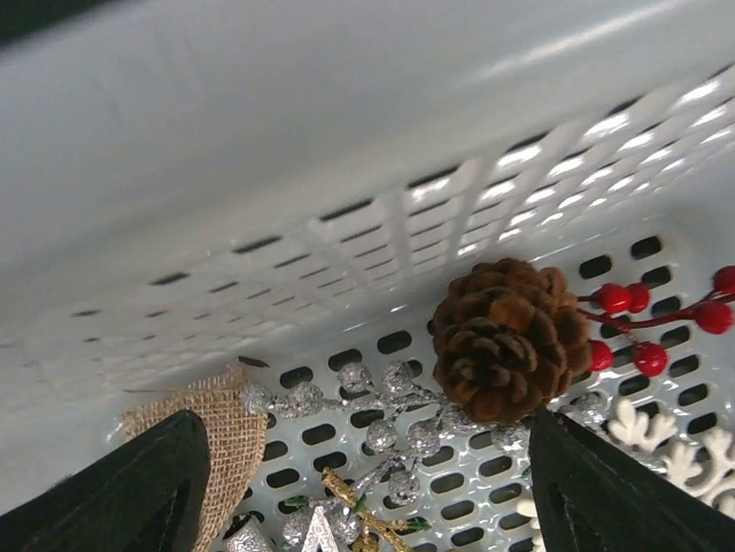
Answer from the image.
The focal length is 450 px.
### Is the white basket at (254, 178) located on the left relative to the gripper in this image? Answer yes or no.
Yes.

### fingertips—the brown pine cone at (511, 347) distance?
I estimate 35 mm.

